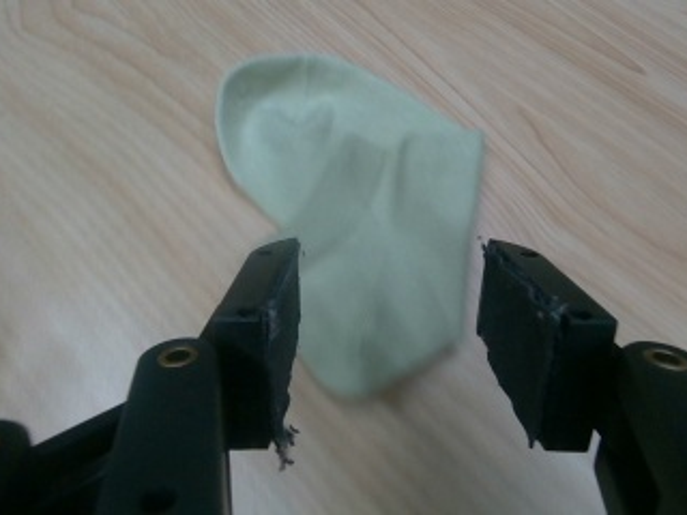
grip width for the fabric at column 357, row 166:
8 cm
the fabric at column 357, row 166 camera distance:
18 cm
